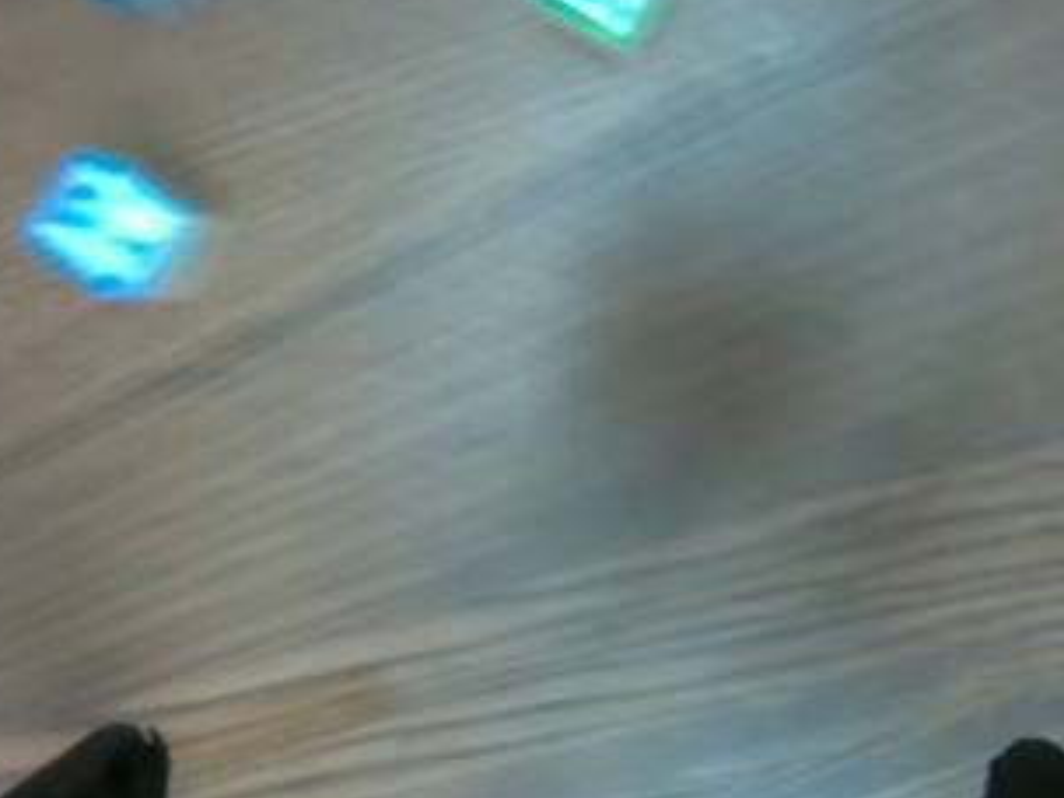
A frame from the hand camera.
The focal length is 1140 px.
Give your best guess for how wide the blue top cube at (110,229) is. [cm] 4.1
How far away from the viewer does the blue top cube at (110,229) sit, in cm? 30.0
